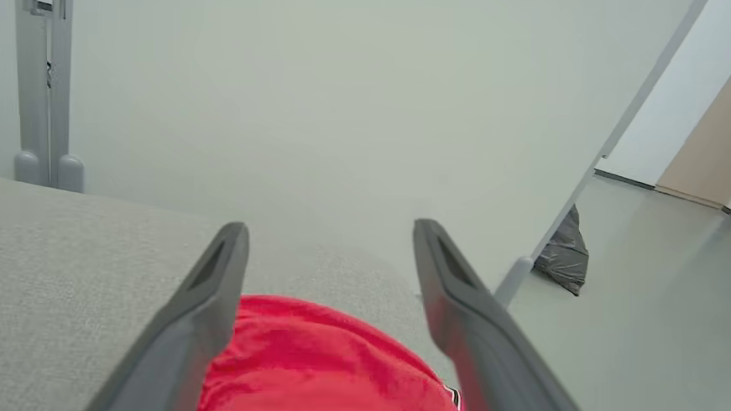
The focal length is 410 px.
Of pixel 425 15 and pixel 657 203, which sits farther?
pixel 657 203

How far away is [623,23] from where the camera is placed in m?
0.731

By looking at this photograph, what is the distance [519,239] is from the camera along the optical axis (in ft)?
3.059

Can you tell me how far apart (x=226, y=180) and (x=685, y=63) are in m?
2.803

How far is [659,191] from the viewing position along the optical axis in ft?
10.316

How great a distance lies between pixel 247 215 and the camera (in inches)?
30.89

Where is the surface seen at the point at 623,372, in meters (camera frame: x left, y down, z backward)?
(-0.703, 0.460, -1.219)

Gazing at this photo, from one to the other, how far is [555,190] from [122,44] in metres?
0.830

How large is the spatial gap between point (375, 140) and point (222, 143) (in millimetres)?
272

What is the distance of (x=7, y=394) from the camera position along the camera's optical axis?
21.0 centimetres

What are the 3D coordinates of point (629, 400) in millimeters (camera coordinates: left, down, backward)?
(-669, 498, -1132)

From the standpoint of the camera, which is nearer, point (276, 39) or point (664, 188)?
point (276, 39)

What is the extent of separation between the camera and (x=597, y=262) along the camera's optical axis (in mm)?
1793

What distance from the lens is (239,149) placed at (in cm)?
71.6

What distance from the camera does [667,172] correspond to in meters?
2.913

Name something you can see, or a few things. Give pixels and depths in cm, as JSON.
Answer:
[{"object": "floor", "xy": [685, 337], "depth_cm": 149.4}]

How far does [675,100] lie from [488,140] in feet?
8.152

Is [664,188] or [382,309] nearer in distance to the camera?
[382,309]
